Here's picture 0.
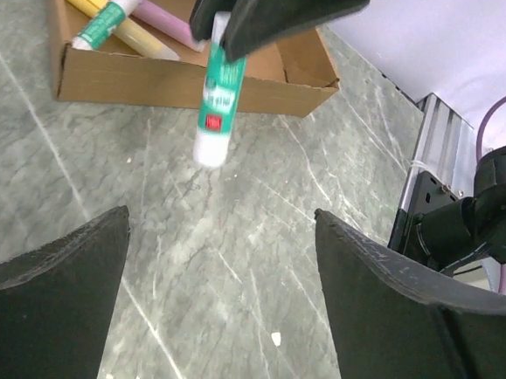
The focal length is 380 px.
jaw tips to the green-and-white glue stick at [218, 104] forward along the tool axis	6.5 cm
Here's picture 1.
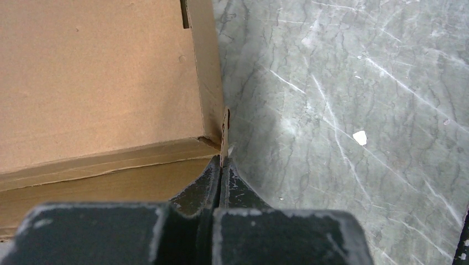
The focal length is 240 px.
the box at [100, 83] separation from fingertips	8.4 cm
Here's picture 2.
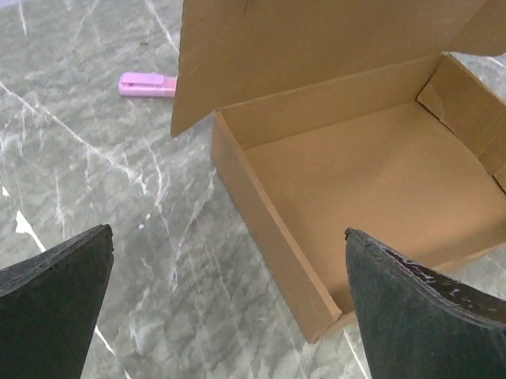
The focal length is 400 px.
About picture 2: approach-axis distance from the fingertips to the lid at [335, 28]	19.3 cm
